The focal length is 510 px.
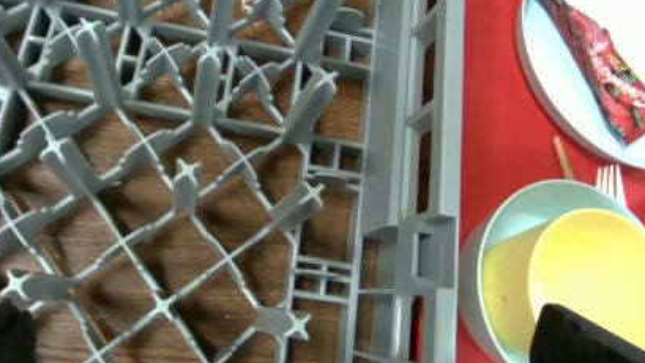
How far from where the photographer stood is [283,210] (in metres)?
0.26

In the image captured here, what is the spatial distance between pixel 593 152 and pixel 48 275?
0.34m

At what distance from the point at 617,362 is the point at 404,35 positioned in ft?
0.76

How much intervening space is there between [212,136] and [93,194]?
0.07 meters

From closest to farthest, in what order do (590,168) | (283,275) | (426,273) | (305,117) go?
(426,273), (305,117), (283,275), (590,168)

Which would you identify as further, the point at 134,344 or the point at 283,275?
the point at 283,275

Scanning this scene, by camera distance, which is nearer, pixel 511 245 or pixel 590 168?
pixel 511 245

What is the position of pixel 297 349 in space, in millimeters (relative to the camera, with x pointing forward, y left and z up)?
(286, 14, -92)

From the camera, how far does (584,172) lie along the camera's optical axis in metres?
0.36

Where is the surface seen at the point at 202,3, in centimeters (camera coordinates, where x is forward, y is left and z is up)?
(30.7, 7.5, 11.0)

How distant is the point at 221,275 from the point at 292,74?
12.7 centimetres

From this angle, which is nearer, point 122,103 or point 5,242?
point 5,242

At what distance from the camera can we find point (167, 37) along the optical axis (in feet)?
0.97

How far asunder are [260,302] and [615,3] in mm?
347

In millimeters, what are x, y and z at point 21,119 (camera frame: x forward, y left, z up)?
(268, 166, 34)

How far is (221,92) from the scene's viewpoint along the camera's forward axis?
29.8 centimetres

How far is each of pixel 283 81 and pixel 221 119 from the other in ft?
0.16

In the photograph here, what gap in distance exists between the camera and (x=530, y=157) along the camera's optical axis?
354 mm

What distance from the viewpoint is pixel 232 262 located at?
0.847ft

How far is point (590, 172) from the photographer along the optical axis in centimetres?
36.1

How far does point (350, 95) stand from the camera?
0.33 metres

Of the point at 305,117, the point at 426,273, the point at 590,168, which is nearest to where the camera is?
the point at 426,273

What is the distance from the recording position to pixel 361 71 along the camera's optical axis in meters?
0.32
